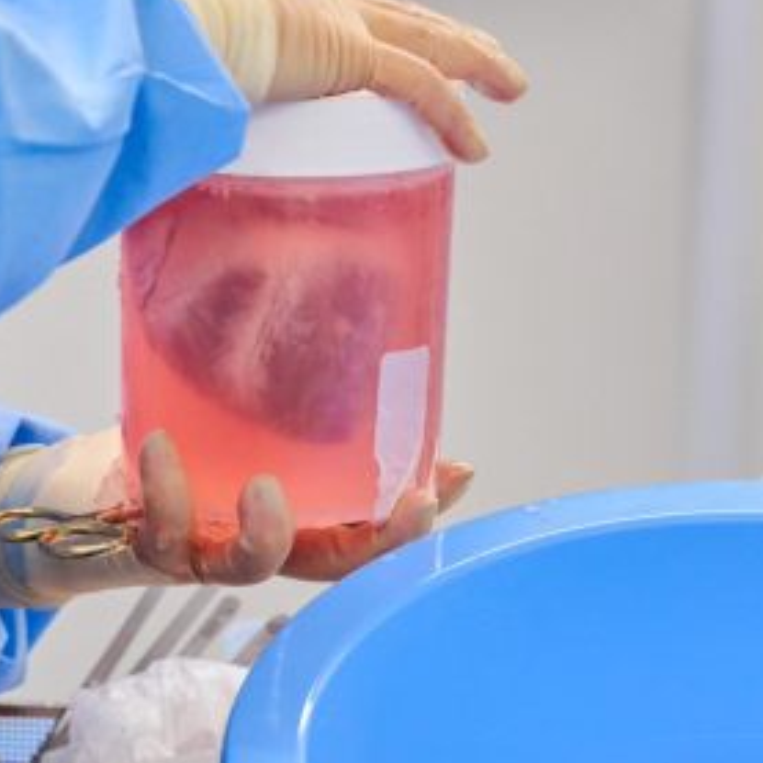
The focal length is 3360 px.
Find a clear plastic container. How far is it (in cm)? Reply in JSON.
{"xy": [298, 315], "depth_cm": 142.6}
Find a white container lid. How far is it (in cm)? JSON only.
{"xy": [337, 139], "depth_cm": 138.5}
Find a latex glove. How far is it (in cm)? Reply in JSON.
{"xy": [172, 527], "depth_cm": 145.3}
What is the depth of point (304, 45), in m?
1.375
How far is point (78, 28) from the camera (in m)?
1.271
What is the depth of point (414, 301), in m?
1.445
